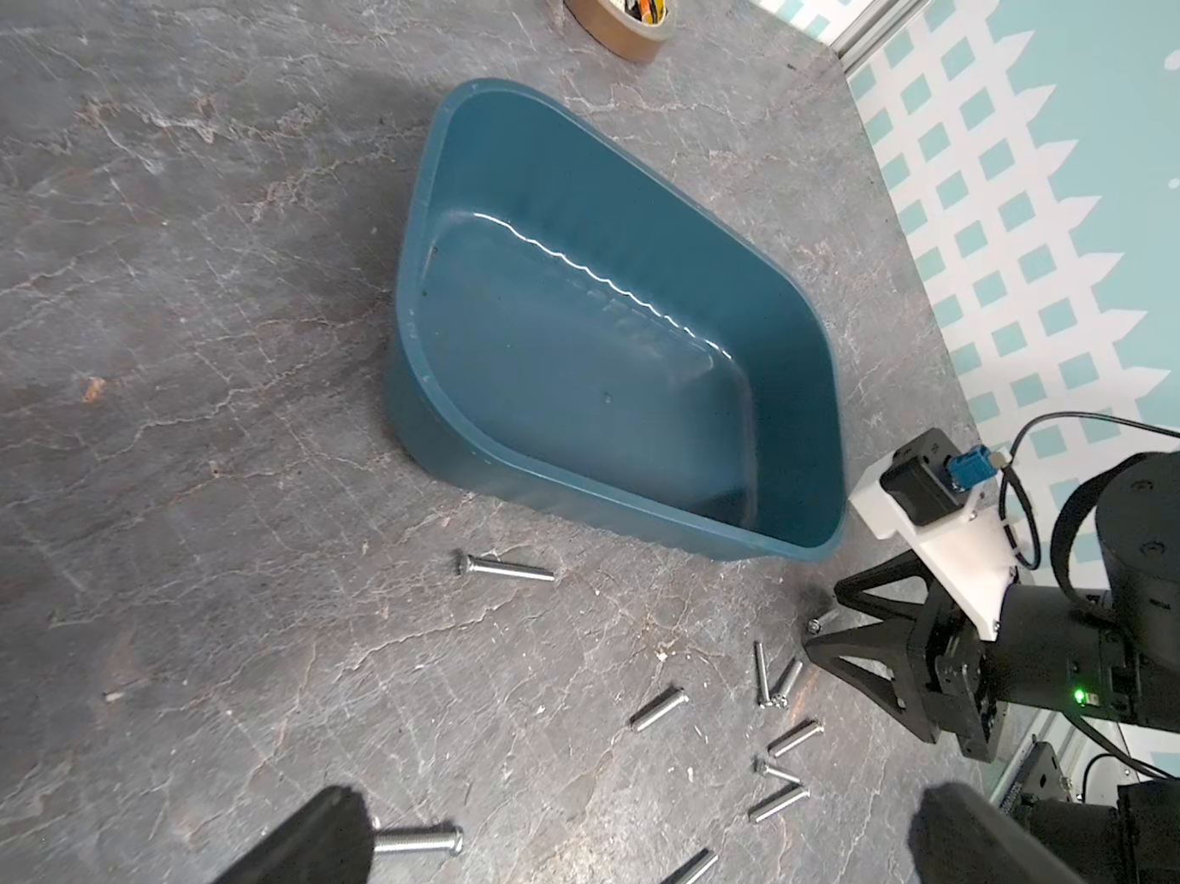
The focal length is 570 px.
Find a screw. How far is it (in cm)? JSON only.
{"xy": [470, 564], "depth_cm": 23.3}
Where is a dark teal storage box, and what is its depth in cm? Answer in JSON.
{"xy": [613, 357], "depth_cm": 31.5}
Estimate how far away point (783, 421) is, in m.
0.357
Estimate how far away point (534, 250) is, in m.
0.297
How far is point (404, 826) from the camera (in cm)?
20.0
